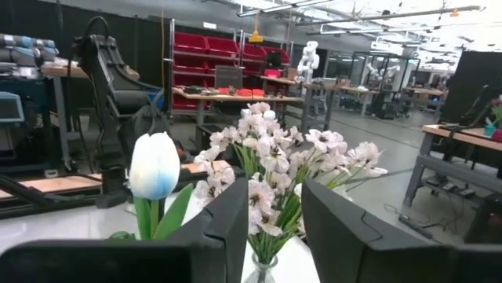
Query: Reading the image line by line, starting at the top like a page of text, which of the broad leaf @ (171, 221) or the flower @ (154, 172) comes earlier?
Result: The flower.
Query: After spinning the image a full circle, would the broad leaf lie left or right of centre?
Result: Left.
Query: Cropping slivers off the image's lower edge, which object is lost sooner, the broad leaf or the flower @ (154, 172)?
Result: The broad leaf.
Query: For the quickest grab of the flower @ (154, 172), should the gripper parked at the right or left edge of the picture be used?
Result: Left.
Query: Placing a thin print of this photo face down on a lightbox and looking down through the paper, which side would the flower @ (154, 172) appear on: right or left?
Result: Right.
